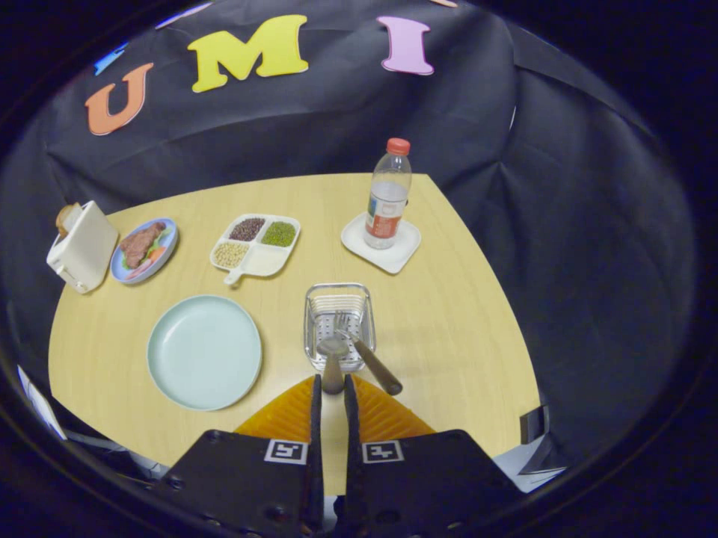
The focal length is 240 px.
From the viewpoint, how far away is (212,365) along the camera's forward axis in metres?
0.272

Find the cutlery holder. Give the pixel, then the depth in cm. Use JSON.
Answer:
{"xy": [323, 326], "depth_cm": 31.6}

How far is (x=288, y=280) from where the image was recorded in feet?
1.279

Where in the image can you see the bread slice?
[65, 217]

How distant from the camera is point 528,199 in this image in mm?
627

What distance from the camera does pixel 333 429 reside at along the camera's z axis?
23.0 centimetres

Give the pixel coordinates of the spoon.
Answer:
(333, 365)

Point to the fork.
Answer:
[366, 352]

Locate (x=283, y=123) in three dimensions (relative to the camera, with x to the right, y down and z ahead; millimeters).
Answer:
(-202, -474, 534)

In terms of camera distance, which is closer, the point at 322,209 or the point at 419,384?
the point at 419,384

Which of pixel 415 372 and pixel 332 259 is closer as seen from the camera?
pixel 415 372

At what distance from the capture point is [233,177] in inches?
24.98

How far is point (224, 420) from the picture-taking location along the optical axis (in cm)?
21.8

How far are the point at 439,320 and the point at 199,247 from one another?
48.8 centimetres

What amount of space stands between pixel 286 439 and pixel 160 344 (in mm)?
355

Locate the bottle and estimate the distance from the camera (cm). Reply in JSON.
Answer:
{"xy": [388, 196], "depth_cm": 33.0}

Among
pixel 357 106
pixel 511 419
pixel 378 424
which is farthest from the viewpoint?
pixel 357 106

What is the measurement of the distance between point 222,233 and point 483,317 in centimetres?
54.2

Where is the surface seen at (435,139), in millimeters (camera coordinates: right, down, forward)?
(254, -477, 637)

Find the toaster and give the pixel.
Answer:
(79, 246)

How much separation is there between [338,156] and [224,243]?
463 mm

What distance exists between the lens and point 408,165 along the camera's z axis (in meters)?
0.298

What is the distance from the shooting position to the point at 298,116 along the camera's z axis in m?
0.524
